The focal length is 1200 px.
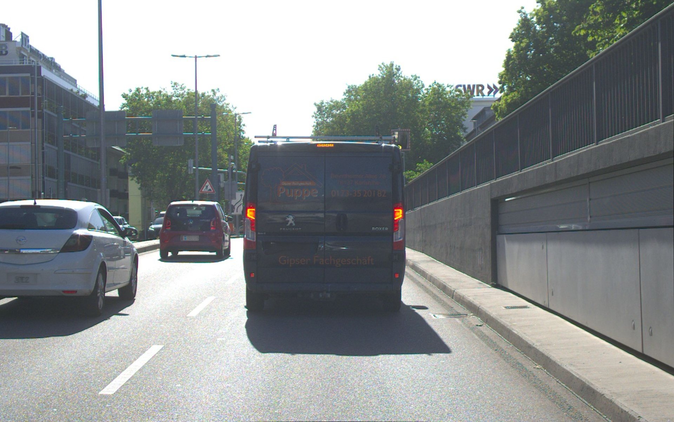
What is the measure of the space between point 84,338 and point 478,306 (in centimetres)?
553

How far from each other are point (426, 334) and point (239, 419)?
5.28 metres

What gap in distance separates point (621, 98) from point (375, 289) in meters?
4.15

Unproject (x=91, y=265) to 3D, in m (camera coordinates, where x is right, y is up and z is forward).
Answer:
(-2.82, -0.68, 13.95)

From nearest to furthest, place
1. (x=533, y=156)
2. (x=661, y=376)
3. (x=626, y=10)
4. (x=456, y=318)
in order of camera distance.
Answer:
(x=661, y=376), (x=456, y=318), (x=533, y=156), (x=626, y=10)

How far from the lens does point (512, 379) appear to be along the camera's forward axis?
10082mm

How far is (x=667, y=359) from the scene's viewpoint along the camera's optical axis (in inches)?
363

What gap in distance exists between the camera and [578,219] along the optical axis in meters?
12.6

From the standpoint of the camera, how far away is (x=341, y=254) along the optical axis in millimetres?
14445

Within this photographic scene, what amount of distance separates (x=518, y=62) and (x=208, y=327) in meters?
45.4

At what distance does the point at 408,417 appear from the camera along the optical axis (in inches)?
327

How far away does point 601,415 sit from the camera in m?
8.42

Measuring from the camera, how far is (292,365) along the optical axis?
10.9m

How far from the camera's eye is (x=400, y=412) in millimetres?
8577

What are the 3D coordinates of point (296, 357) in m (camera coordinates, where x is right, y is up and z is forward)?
(-0.36, -1.41, 11.33)

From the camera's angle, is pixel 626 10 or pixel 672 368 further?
pixel 626 10

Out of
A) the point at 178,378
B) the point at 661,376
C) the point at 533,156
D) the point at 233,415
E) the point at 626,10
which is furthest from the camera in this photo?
the point at 626,10

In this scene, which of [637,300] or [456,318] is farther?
[456,318]

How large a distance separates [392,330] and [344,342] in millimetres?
1273

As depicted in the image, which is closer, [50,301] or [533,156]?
[50,301]

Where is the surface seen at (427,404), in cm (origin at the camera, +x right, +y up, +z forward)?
(68, -145, 888)

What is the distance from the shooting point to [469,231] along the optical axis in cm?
2185

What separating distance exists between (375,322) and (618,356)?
463cm
